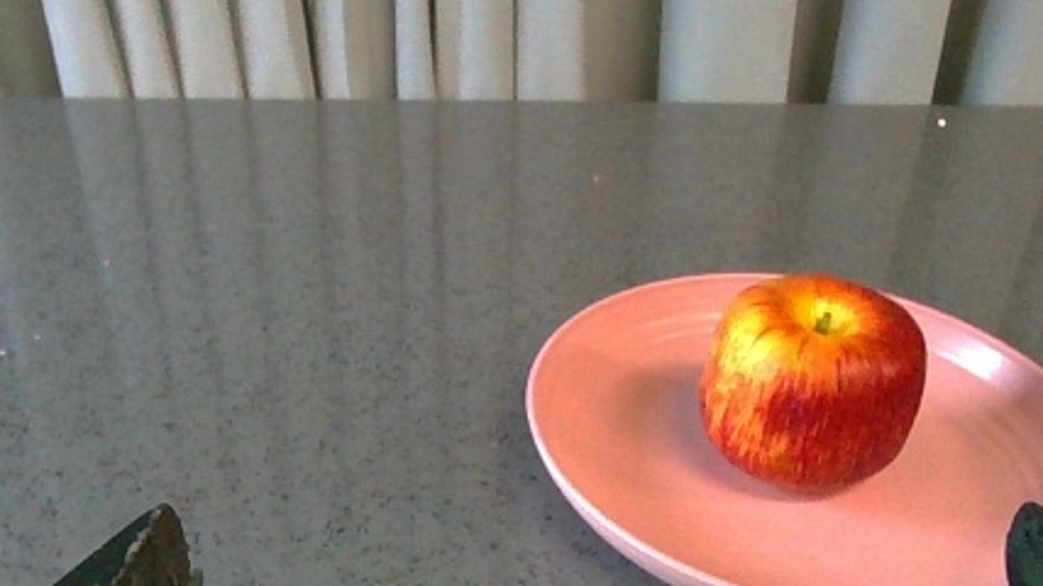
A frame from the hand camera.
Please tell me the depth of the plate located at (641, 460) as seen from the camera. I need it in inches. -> I'd say 13.6in.
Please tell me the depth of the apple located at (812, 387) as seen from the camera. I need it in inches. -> I'd say 11.6in.
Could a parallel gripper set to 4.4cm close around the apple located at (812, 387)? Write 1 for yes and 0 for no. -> 0
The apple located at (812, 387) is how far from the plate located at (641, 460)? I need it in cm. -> The distance is about 7.4cm.
